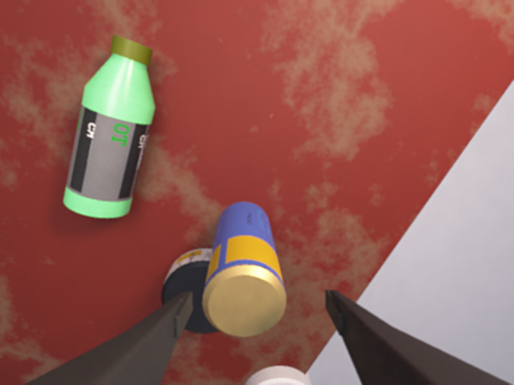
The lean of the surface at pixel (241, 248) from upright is 0 deg.
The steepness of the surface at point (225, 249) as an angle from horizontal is 90 deg.
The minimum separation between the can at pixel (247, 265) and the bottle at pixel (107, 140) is 0.082 meters.
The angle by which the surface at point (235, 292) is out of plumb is 90 deg.
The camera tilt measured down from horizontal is 74 deg.
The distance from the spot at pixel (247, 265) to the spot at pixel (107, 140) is 0.147 meters.
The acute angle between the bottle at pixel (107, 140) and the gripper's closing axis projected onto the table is 70 deg.
